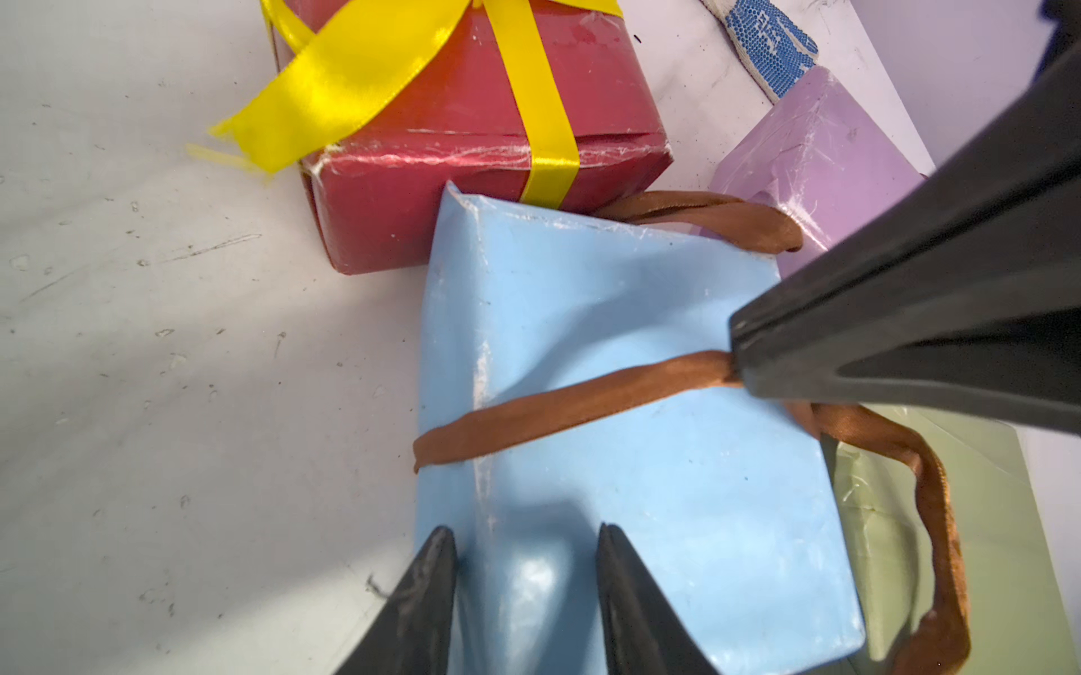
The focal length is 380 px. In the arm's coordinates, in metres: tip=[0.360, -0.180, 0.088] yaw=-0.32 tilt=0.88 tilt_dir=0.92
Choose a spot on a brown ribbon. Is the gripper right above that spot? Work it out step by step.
Brown ribbon: pixel (555, 409)
Where the gripper would land: (532, 547)
Offset right in the picture ≈ 0.001 m
Offset up in the picture ≈ 0.031 m
Picture right, in the arm's axes = (cos(yaw), sin(yaw)) = (cos(-0.32), sin(-0.32)) = (0.949, -0.315)
Picture up, in the arm's axes = (-sin(yaw), cos(yaw)) = (0.315, 0.949)
Move = offset right × picture right + offset up × picture up = 0.001 × (0.949, -0.315) + 0.031 × (0.315, 0.949) = (0.011, 0.029) m
Target = tip + move = (0.360, -0.180) + (0.011, 0.029) = (0.371, -0.151) m
Distance to move = √(0.011² + 0.029²) = 0.031 m
Lined up (within 0.02 m)? 0.031 ≥ 0.02, so no
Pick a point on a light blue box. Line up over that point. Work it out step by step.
Light blue box: pixel (615, 350)
Where the gripper would land: (532, 547)
Offset right in the picture ≈ 0.024 m
Offset up in the picture ≈ 0.049 m
Picture right, in the arm's axes = (cos(yaw), sin(yaw)) = (cos(-0.32), sin(-0.32)) = (0.949, -0.315)
Picture up, in the arm's axes = (-sin(yaw), cos(yaw)) = (0.315, 0.949)
Move = offset right × picture right + offset up × picture up = 0.024 × (0.949, -0.315) + 0.049 × (0.315, 0.949) = (0.038, 0.039) m
Target = tip + move = (0.360, -0.180) + (0.038, 0.039) = (0.398, -0.141) m
Distance to move = √(0.038² + 0.039²) = 0.054 m
Lined up to begin with (within 0.02 m)? 0.054 ≥ 0.02, so no
